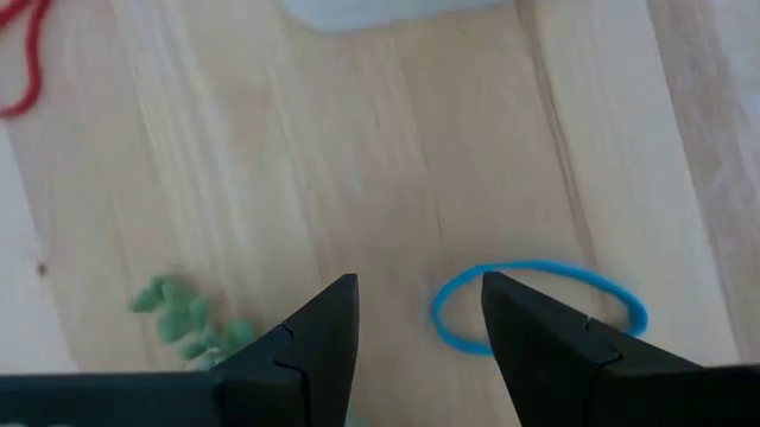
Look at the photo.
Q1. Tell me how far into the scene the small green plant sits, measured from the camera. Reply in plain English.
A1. The depth is 13.9 cm.

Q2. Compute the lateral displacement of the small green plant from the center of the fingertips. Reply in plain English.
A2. About 9.0 cm left.

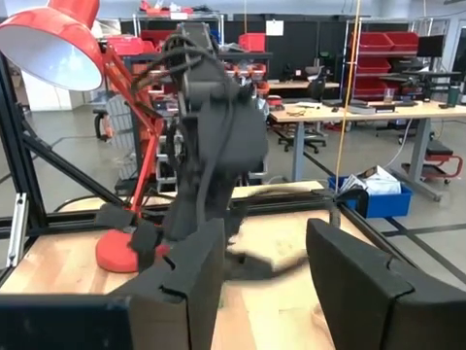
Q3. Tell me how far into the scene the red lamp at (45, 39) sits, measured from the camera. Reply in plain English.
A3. The depth is 37.0 cm.

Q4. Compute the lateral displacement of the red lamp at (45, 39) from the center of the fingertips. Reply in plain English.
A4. About 23.4 cm left.

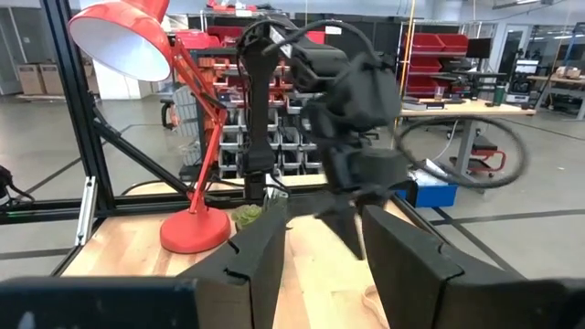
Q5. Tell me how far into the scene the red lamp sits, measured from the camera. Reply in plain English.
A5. The depth is 36.9 cm.

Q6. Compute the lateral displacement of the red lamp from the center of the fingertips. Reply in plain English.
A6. About 23.4 cm left.

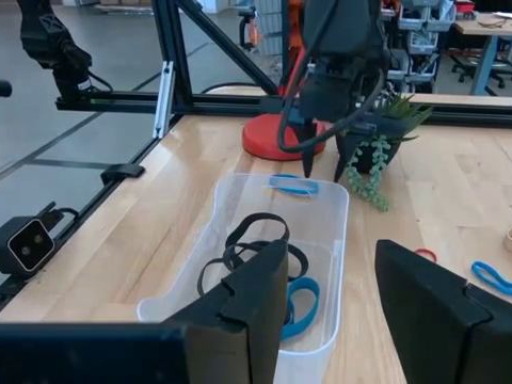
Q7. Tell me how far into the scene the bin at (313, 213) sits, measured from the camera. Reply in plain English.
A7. The depth is 44.7 cm.

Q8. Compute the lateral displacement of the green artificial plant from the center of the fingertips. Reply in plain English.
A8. About 12.5 cm right.

